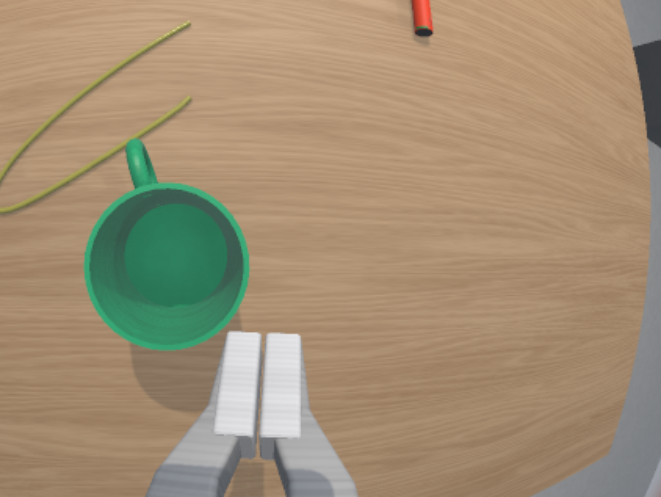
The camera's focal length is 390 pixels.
Input: what depth is the battery seen at [420, 7] at
In millimeters, please.
Output: 322
Input: What depth does the camera see the mug seen at [165, 262] at (millimeters)?
Output: 269
Input: Tell me the distance from the camera to pixel [196, 270]. In millimeters, please.
Output: 277
Input: Between the mug seen at [165, 262] and the battery seen at [420, 7], what's the distance (millimeters)?
Output: 330
Input: Which sits closer to the camera, pixel [462, 425] or pixel [257, 477], in this frame?
Output: pixel [257, 477]
